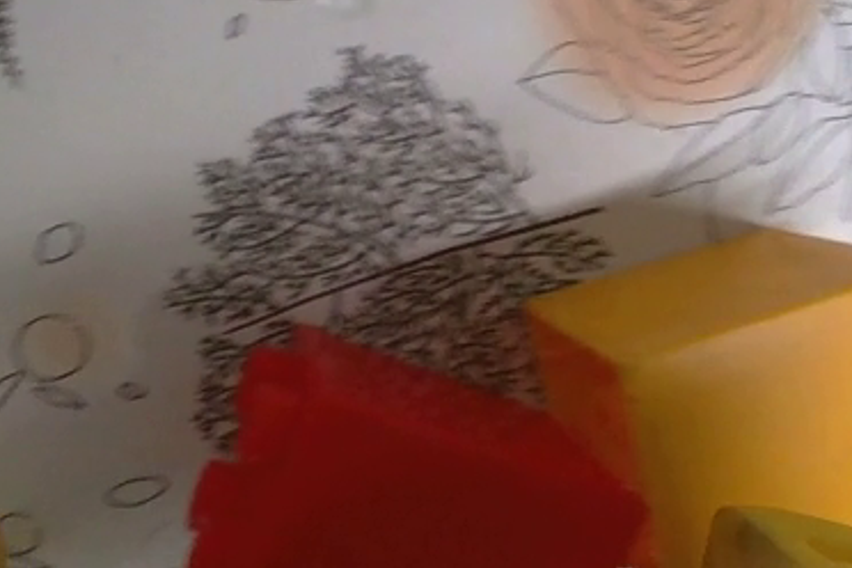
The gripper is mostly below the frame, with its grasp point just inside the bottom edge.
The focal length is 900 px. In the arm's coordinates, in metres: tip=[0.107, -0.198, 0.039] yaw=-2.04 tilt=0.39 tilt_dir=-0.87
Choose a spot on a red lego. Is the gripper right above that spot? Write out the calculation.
Red lego: pixel (399, 557)
Where the gripper would land: (354, 552)
Gap right in the picture ≈ 0.004 m
Gap up in the picture ≈ 0.001 m
Picture right, in the arm's axes = (cos(yaw), sin(yaw)) = (cos(-2.04), sin(-2.04)) = (-0.452, -0.892)
Picture up, in the arm's axes = (-sin(yaw), cos(yaw)) = (0.892, -0.452)
Move = gap right * picture right + gap up * picture up = 0.004 * (-0.452, -0.892) + 0.001 * (0.892, -0.452) = (-0.001, -0.004) m
Goal = tip + move = (0.107, -0.198) + (-0.001, -0.004) = (0.106, -0.202) m
Distance to move = sqrt((-0.001)^2 + (-0.004)^2) = 0.004 m
Lined up (within 0.02 m)? 0.004 < 0.02, so yes
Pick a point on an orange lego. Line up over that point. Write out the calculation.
Orange lego: pixel (766, 397)
Where the gripper would land: (354, 552)
Gap right in the picture ≈ 0.046 m
Gap up in the picture ≈ 0.015 m
Picture right, in the arm's axes = (cos(yaw), sin(yaw)) = (cos(-2.04), sin(-2.04)) = (-0.452, -0.892)
Picture up, in the arm's axes = (-sin(yaw), cos(yaw)) = (0.892, -0.452)
Move = gap right * picture right + gap up * picture up = 0.046 * (-0.452, -0.892) + 0.015 * (0.892, -0.452) = (-0.007, -0.048) m
Goal = tip + move = (0.107, -0.198) + (-0.007, -0.048) = (0.100, -0.246) m
Distance to move = sqrt((-0.007)^2 + (-0.048)^2) = 0.049 m
Lined up already (within 0.02 m)? 0.049 >= 0.02, so no
